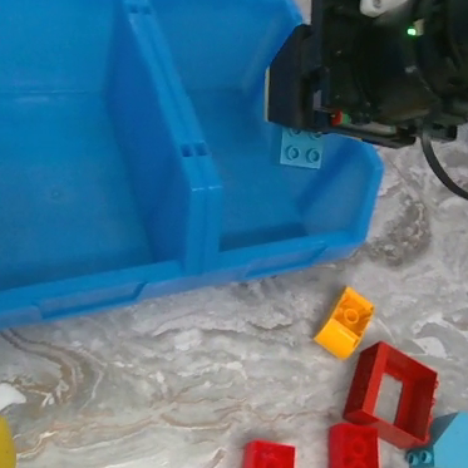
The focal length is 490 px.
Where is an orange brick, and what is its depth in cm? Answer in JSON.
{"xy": [345, 320], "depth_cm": 41.6}
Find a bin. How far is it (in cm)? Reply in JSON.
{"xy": [171, 121], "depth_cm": 33.8}
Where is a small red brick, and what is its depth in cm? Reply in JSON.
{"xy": [270, 466], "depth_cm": 34.1}
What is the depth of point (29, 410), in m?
0.33
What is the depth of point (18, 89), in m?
0.42
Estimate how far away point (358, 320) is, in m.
0.43
